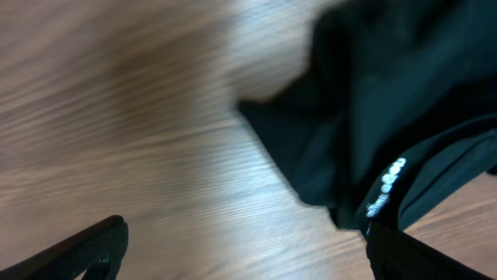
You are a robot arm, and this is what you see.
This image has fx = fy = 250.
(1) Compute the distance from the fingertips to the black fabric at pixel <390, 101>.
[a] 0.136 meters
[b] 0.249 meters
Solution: a
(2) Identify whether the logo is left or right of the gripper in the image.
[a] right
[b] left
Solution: a
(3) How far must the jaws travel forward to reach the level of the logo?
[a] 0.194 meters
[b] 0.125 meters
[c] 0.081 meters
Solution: c
